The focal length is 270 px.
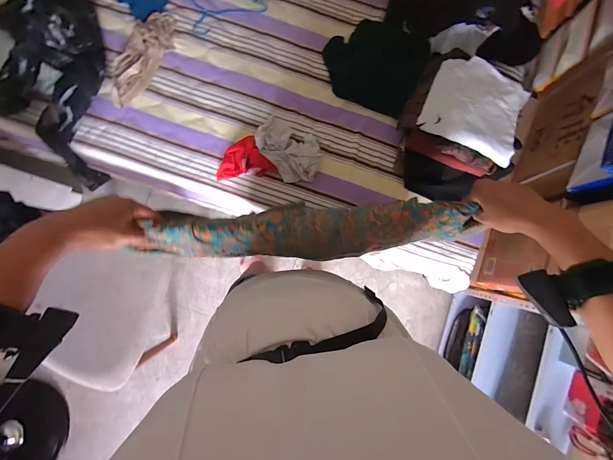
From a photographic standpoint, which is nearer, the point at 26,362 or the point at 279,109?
the point at 26,362

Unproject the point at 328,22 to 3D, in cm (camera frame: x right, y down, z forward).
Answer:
(8.1, -75.2, 99.6)

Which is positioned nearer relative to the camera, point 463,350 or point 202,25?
point 202,25

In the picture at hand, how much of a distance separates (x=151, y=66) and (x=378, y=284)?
1.315 meters

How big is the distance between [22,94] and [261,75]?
31.31 inches

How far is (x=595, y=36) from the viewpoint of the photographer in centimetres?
96.4

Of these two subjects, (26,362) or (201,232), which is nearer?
(26,362)

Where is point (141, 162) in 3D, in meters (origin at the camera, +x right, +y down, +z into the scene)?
(-0.582, -0.238, 0.969)

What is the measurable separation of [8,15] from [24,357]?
1172 mm

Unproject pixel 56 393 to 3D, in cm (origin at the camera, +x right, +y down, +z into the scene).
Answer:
(-108.3, 70.6, 118.9)

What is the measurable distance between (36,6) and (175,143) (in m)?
0.584

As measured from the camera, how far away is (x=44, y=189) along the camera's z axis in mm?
1123

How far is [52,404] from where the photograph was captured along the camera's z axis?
1.186m

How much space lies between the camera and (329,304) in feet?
1.109

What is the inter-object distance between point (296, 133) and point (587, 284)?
0.826 metres

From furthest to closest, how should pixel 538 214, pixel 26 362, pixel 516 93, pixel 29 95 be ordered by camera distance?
1. pixel 29 95
2. pixel 516 93
3. pixel 538 214
4. pixel 26 362

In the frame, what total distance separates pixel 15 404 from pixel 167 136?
1292 millimetres

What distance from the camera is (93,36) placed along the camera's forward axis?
96.2 cm

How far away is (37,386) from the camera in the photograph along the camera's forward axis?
117.7cm

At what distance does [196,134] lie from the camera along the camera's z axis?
948 mm

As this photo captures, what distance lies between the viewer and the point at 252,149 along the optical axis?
3.016ft

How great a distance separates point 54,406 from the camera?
118.8 centimetres

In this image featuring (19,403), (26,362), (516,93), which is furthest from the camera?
(19,403)
